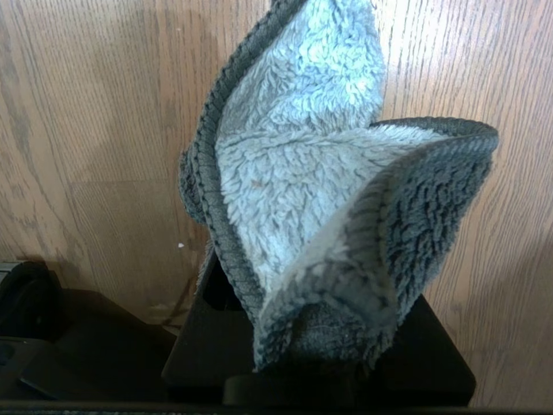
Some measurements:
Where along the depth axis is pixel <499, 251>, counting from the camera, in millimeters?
514 millimeters
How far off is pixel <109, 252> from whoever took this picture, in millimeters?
500 millimeters
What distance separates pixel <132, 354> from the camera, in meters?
0.472 meters
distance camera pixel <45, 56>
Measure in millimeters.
402 millimeters
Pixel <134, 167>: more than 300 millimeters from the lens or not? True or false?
true
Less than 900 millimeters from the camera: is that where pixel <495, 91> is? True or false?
true
